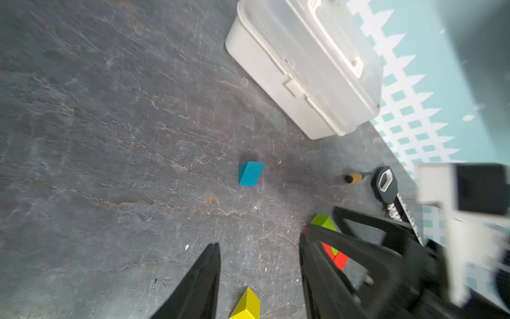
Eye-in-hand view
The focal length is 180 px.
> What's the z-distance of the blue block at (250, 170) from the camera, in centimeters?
26.4 centimeters
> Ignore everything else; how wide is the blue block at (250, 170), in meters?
0.033 meters
